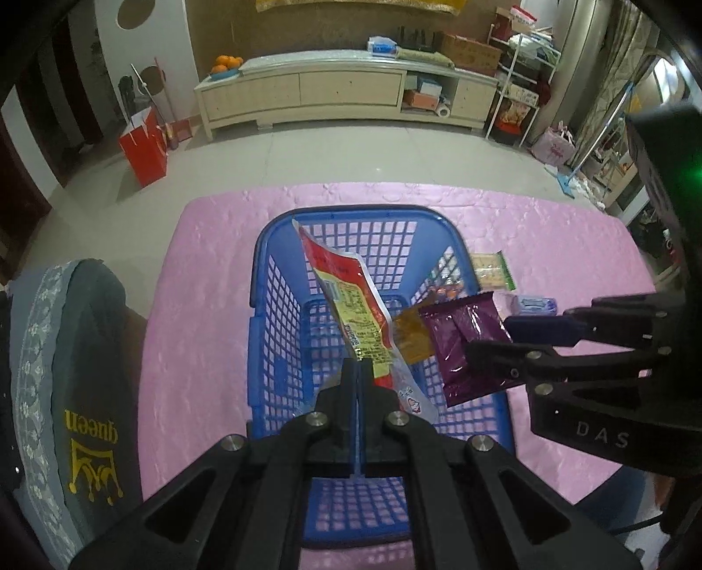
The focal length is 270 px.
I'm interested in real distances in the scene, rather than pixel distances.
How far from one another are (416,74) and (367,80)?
0.288 meters

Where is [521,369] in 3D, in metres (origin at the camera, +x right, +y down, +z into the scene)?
(0.072, 0.033, 0.098)

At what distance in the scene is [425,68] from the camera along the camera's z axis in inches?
39.92

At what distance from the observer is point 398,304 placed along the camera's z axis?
13.02 inches

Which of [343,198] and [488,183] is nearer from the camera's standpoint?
[343,198]

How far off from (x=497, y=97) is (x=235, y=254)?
5.725 feet

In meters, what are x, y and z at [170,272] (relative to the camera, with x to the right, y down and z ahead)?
(-0.277, -0.033, 0.335)

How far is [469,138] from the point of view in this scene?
1.370 meters

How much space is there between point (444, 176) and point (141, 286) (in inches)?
55.44

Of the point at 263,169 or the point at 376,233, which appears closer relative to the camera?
the point at 376,233

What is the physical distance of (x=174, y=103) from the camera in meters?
1.152

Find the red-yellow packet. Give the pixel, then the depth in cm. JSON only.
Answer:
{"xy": [351, 316], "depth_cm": 16.4}

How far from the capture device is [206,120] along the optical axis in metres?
1.119

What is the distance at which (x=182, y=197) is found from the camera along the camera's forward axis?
3.345 ft

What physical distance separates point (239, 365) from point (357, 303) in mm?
187

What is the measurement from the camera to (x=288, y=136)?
1244 millimetres

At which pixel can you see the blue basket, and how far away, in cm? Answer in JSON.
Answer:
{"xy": [272, 307], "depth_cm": 21.4}

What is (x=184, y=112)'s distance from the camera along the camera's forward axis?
1.243 metres

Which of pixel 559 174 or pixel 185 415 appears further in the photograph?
pixel 559 174
